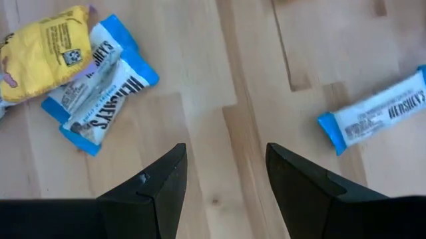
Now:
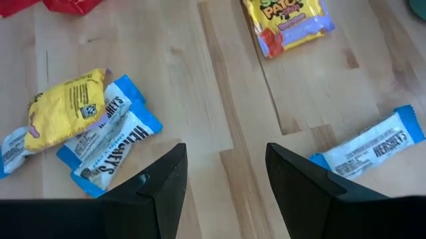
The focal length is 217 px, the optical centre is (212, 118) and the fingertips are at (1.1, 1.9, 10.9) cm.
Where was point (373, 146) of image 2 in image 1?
[389, 107]
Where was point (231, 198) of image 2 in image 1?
[233, 156]
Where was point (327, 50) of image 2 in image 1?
out of view
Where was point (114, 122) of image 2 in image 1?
[104, 71]
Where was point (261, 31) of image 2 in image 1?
out of view
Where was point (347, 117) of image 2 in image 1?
[364, 74]
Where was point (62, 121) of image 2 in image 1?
[41, 68]
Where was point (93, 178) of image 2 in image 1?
[85, 132]
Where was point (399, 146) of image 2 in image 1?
[415, 108]
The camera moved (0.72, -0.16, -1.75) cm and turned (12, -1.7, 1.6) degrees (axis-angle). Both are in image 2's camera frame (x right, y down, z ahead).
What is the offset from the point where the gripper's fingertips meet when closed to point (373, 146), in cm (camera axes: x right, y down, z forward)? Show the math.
In image 1: (389, 107)
Lens distortion: small
Without the rotation = (389, 107) rotated by (-12, 1.7, -1.6) degrees = (402, 148)
Parallax in x = 402 − 373 = 29 px
Pixels from centre = 402 − 212 = 190 px
Depth = (focal length × move right − pixels from centre × move ahead) / parallax = (217 × 0.72 − 190 × (-1.75)) / 29 = (156.24 − (-332.5)) / 29 = 488.74 / 29 = 16.9 cm
Right of the camera ≈ 12.8 cm
Down from the camera ≈ 2.2 cm
From the fingertips = (right, down, depth) − fingertips = (12.8, 2.2, 16.9) − (1.1, 1.9, 10.9) = (11.7, 0.3, 6.0) cm
Would the fingertips close on that exact spot? no
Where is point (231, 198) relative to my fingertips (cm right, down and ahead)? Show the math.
In image 1: (233, 156)
Lens distortion: small
Without the rotation = (233, 156) rotated by (-12, 1.7, -1.6) degrees = (243, 205)
Parallax in x = 243 − 231 = 12 px
Pixels from centre = 243 − 212 = 31 px
Depth = (focal length × move right − pixels from centre × move ahead) / parallax = (217 × 0.72 − 31 × (-1.75)) / 12 = (156.24 − (-54.25)) / 12 = 210.49 / 12 = 17.5 cm
Right of the camera = (x − centre x) × depth / focal length = (231 − 212) × 17.5 / 217 = 1.5 cm
Down from the camera = (y − centre y) × depth / focal length = (198 − 118) × 17.5 / 217 = 6.5 cm
From the fingertips = (right, down, depth) − fingertips = (1.5, 6.5, 17.5) − (1.1, 1.9, 10.9) = (0.4, 4.6, 6.6) cm
Would the fingertips close on that exact spot? no
